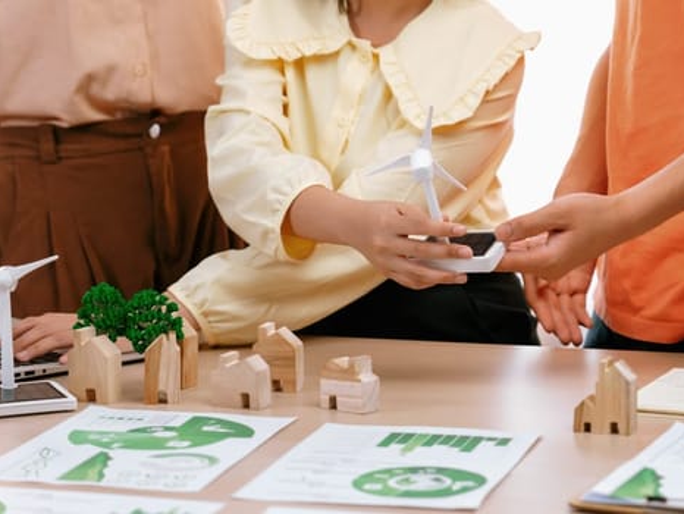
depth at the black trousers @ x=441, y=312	2.90m
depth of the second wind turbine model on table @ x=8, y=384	2.43m
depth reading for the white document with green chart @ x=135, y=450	2.25m
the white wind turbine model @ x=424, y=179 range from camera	2.46m
